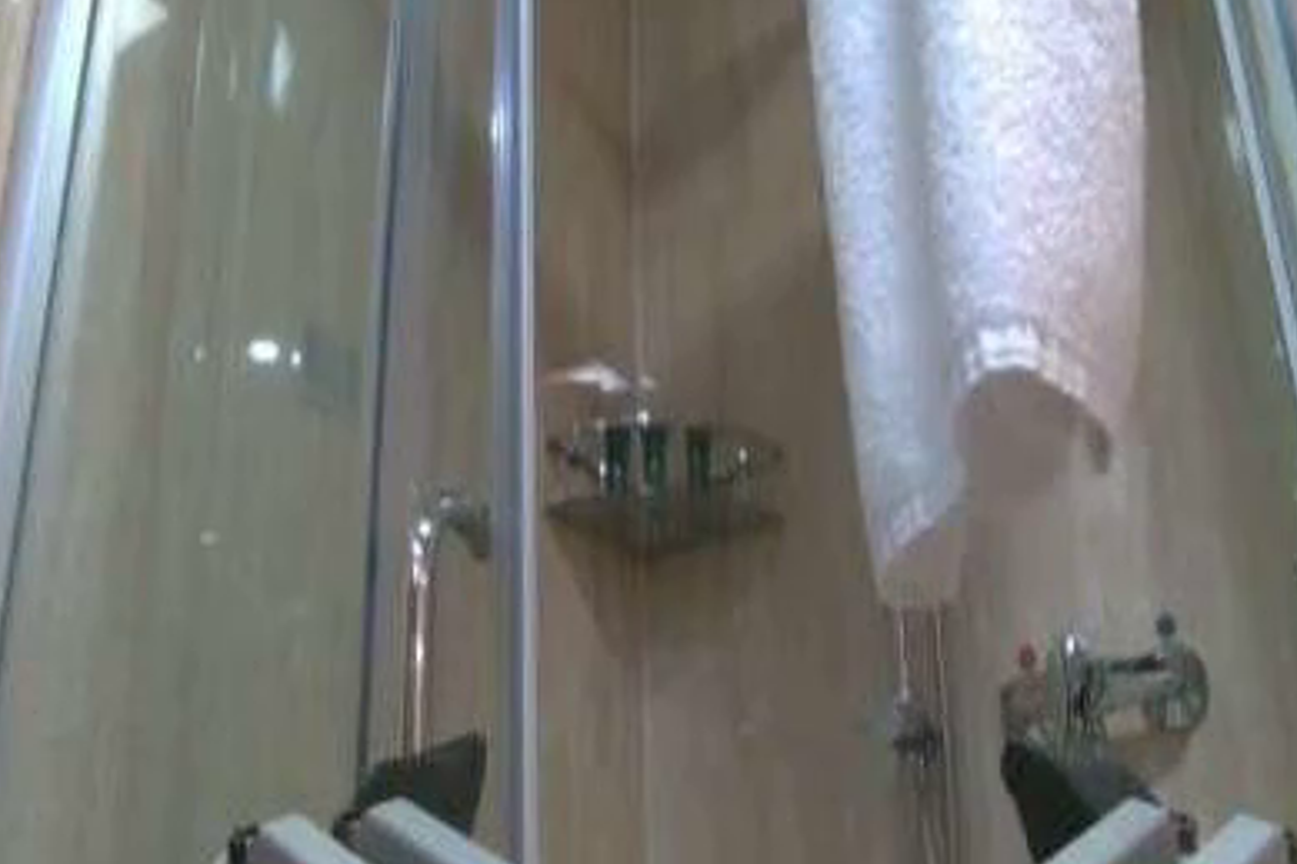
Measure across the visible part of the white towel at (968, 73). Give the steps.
Physical span ≈ 14.6 cm
Endpoints: (817, 103), (1138, 40)
Span in pixels = √((1138 - 817)² + (103 - 40)²) = 327 px
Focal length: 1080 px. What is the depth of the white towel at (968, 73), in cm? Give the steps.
Depth = focal length × physical span / span in pixels = 1080 × 14.6 / 327 = 48.2 cm
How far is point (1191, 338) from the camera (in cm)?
116.5
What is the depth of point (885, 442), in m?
0.474
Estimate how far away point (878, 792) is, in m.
1.219
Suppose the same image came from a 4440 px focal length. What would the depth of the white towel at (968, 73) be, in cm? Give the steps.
Depth = focal length × physical span / span in pixels = 4440 × 14.6 / 327 = 198.2 cm
